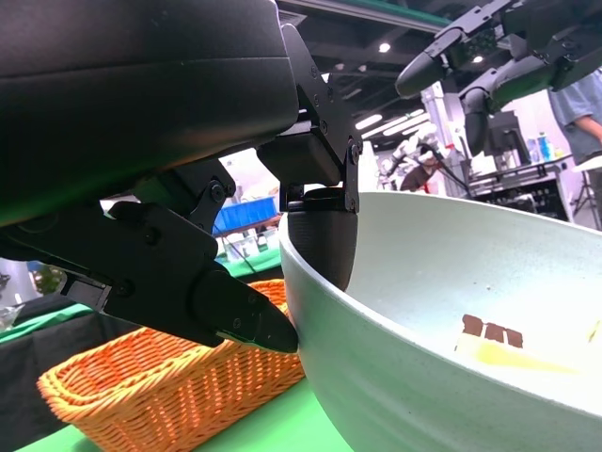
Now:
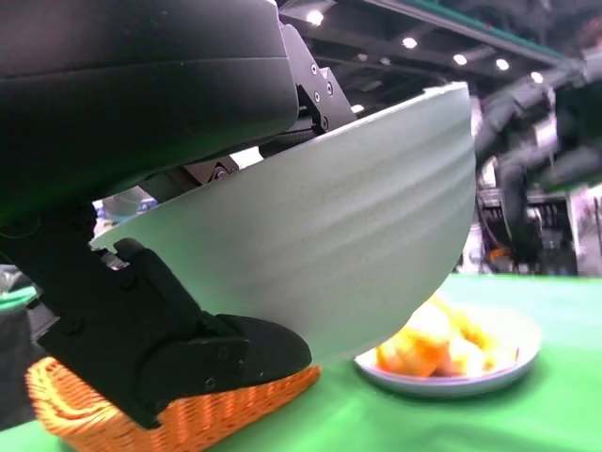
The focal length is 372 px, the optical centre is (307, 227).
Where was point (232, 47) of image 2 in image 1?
on the gripper
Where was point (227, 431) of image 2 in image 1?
[238, 414]
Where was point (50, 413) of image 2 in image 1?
[63, 404]
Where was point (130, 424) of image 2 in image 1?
[142, 405]
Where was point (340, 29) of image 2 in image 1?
[316, 42]
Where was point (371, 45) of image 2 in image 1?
[346, 54]
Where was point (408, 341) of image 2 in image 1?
hidden
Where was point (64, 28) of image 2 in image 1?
on the gripper
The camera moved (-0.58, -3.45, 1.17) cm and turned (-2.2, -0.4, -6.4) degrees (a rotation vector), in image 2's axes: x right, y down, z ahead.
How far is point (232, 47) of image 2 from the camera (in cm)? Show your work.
Same point in image 1: it moves with the camera, so can't triangulate
Estimated depth: about 6.1 cm
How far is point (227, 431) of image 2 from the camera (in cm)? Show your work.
Same point in image 1: (238, 414)
Lens distortion: small
Corrected for the turn = (238, 414) rotated by (2.2, 0.4, 6.4) degrees = (223, 388)
Parallax in y = 388 - 431 = -43 px
Pixels from centre = 388 - 227 = 161 px
Depth = (focal length * move down - pixels from centre * move ahead) / parallax = (372 * (-3.45) - 161 * 1.17) / (-43) = (-1283.4 - 188.37) / (-43) = -1471.77 / (-43) = 34.2 cm
